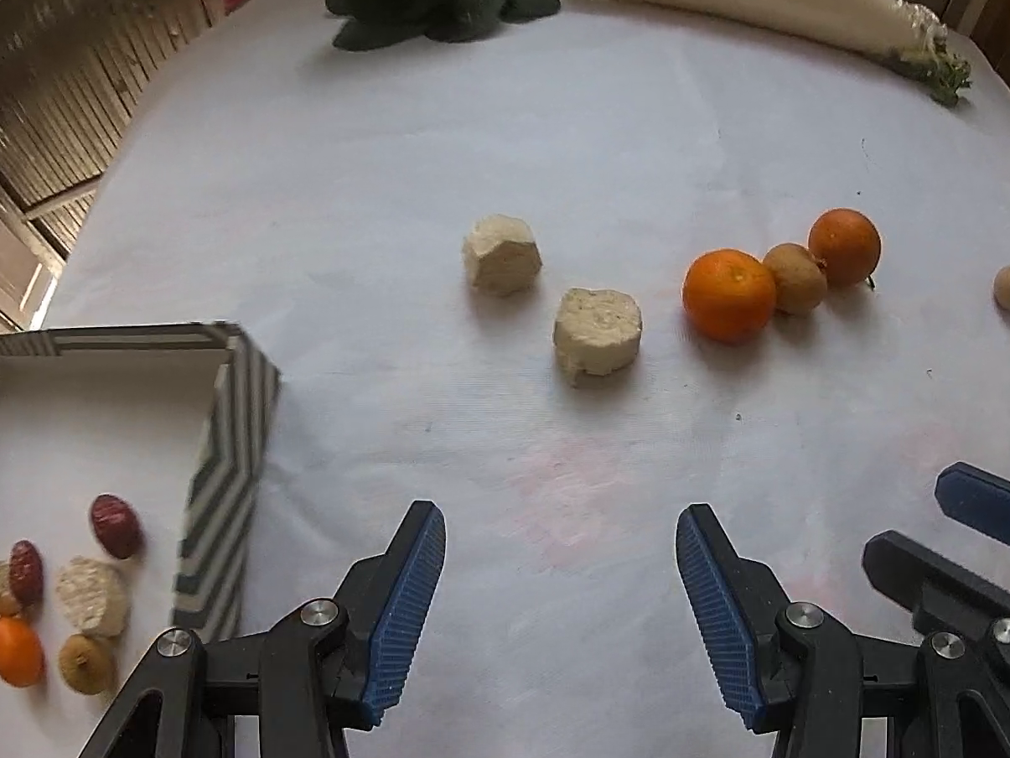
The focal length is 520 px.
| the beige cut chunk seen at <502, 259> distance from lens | 17.2 cm |
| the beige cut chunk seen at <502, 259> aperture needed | 2.6 cm |
